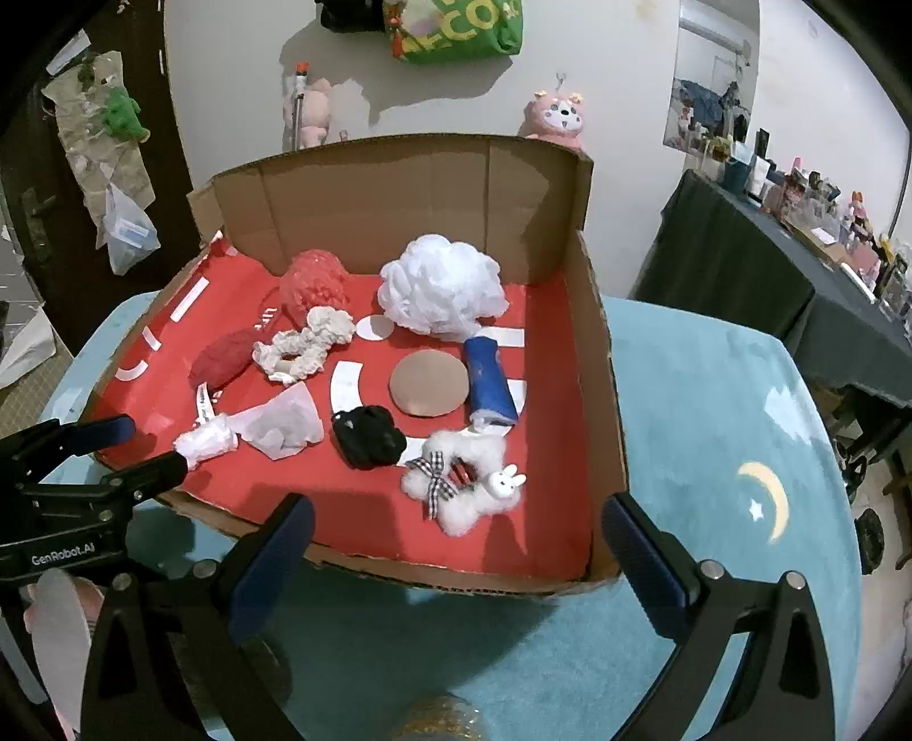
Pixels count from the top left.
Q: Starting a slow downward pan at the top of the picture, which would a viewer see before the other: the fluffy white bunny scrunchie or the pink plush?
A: The pink plush
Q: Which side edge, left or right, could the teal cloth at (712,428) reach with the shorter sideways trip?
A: Right
